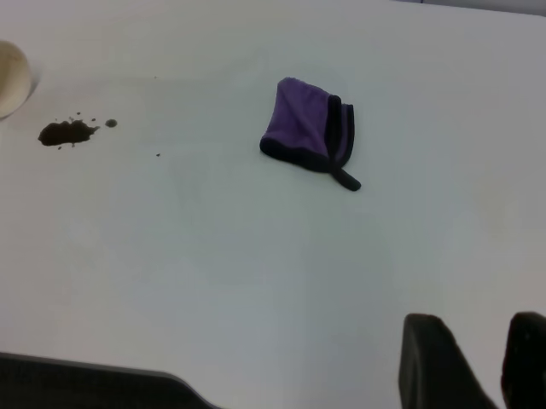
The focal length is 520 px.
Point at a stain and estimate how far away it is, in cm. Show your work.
Location: (65, 132)
Edge pixels: (39, 135), (97, 129)
Size in pixels = sqrt((97 - 39)^2 + (135 - 129)^2) = 58 px
True size ≈ 6.6 cm
Distance from the camera = focal length * true size / size in pixels = 520 * 6.6 / 58 = 59.2 cm
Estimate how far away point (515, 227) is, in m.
0.56
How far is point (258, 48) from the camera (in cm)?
69.6
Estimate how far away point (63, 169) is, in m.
0.59
